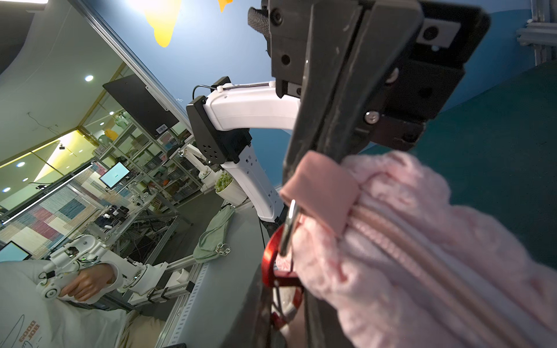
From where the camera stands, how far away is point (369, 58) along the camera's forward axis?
0.249 ft

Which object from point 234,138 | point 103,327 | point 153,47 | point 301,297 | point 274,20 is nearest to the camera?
point 301,297

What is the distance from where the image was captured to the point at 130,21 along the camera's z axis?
2.234ft

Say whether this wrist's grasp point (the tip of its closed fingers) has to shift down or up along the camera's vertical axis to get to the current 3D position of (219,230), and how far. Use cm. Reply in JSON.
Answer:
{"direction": "down", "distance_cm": 23.8}

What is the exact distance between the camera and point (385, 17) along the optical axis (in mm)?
79

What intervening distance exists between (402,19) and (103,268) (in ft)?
3.739

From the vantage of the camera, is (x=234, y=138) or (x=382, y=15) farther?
(x=234, y=138)

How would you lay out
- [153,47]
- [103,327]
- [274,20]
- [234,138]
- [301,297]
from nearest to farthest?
[301,297] < [274,20] < [234,138] < [153,47] < [103,327]

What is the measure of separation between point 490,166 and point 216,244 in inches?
34.60

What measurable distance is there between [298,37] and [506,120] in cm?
64.5

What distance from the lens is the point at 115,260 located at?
2.715 feet

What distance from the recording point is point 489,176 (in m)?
0.405

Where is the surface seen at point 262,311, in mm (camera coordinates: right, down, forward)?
(-6, 49, 69)

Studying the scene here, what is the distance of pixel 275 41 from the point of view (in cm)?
12.0

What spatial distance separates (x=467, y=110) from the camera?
22.22 inches

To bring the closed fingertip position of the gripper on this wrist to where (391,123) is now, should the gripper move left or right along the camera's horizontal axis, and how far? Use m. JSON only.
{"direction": "right", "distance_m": 0.071}

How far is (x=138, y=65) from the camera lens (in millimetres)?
737

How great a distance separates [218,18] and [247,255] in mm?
753

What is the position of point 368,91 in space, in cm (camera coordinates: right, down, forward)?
(3.3, -2.5, 7.3)

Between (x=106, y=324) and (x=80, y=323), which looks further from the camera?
(x=106, y=324)

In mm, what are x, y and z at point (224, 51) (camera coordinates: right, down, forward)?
(-190, -365, 678)

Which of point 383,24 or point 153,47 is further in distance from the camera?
point 153,47

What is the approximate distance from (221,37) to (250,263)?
720 millimetres

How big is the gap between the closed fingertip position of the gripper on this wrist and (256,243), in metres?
0.671

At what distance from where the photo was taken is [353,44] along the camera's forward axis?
79 mm

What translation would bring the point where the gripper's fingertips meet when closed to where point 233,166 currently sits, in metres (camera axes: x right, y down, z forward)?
(-0.100, -0.045, 0.336)

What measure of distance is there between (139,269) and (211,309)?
489 millimetres
